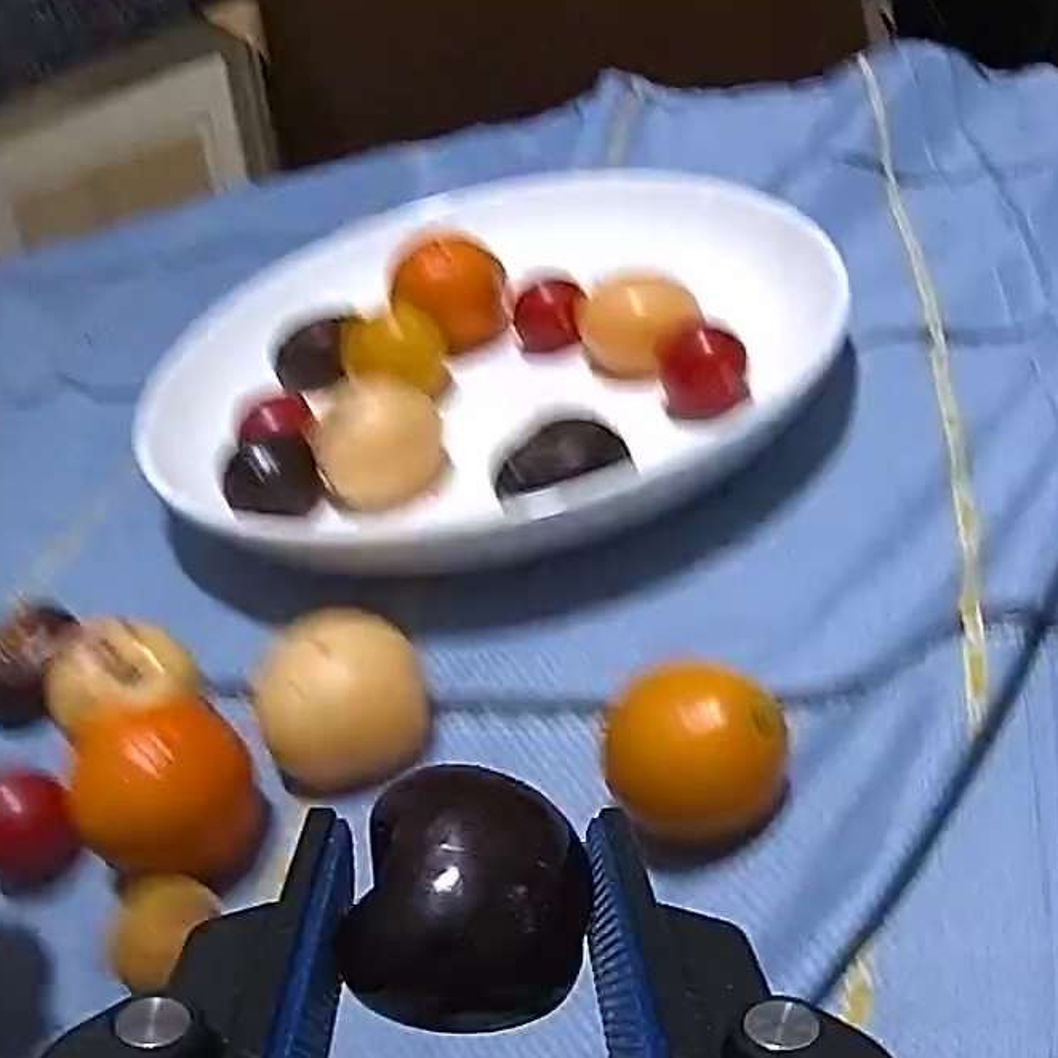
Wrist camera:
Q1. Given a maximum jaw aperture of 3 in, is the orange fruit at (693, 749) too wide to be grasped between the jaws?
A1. Nope

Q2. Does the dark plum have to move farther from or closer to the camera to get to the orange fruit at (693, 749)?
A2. farther

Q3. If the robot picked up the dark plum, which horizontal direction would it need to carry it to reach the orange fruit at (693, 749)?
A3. right

